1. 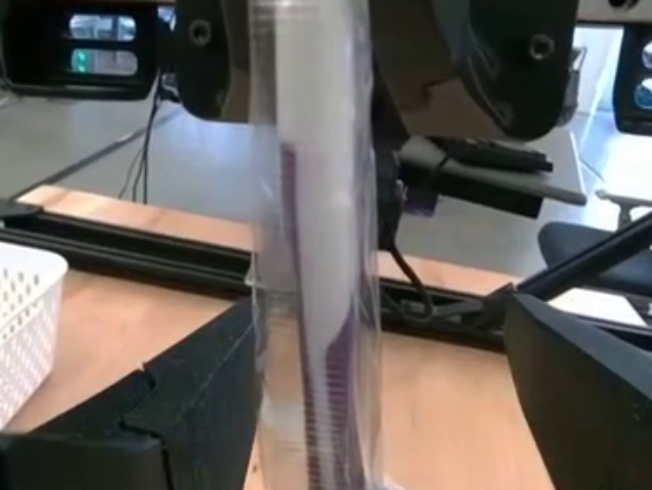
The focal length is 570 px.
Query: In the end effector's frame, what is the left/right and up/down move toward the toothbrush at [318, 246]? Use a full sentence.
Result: Along its own axes, the gripper should go toward the toothbrush at [318, 246] by 0.011m left and 0.032m up.
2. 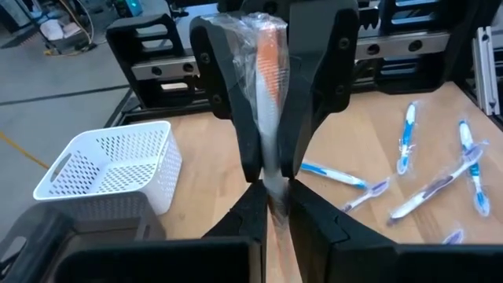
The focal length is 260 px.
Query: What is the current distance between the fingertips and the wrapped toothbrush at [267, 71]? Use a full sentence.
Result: The Euclidean distance from the gripper fingertips to the wrapped toothbrush at [267, 71] is 0.049m.
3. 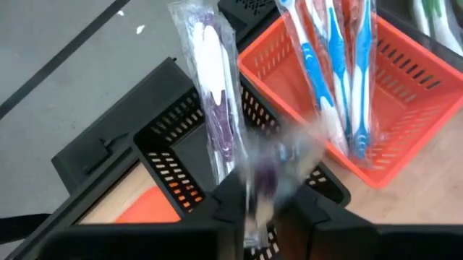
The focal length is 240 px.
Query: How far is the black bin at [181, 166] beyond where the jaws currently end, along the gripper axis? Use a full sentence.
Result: The along-axis distance from the fingertips to the black bin at [181, 166] works out to 0.111m.
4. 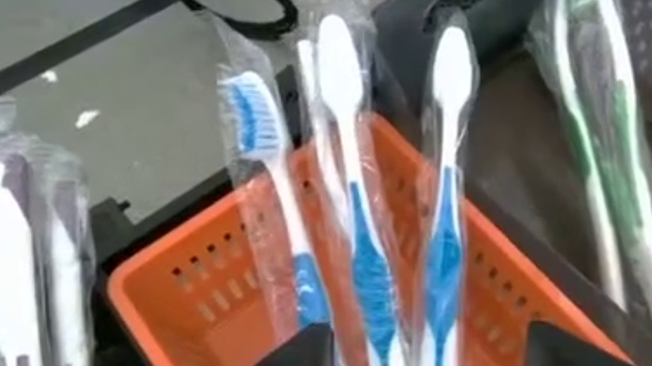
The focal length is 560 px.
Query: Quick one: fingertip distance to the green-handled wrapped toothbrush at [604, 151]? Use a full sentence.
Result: The green-handled wrapped toothbrush at [604, 151] is located 0.150m from the end effector's fingertips.
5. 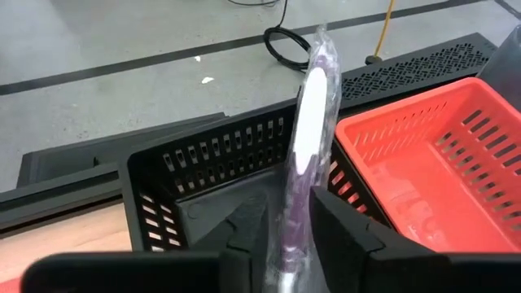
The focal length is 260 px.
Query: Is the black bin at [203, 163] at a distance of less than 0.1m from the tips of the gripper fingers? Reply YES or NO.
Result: YES
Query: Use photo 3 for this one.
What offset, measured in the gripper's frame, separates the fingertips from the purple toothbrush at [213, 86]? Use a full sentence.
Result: The fingertips will meet the purple toothbrush at [213, 86] after a gripper-frame move of 0.026m left, 0.026m up and 0.090m forward.
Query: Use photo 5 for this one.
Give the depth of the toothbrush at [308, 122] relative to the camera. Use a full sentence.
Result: From where the picture was taken, the toothbrush at [308, 122] is about 0.138m away.
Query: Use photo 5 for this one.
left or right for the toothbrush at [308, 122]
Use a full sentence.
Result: With the gripper as reference, the toothbrush at [308, 122] sits to the right.
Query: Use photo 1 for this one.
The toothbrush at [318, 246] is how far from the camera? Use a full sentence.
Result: Looking through the camera, the toothbrush at [318, 246] is about 0.060m away.
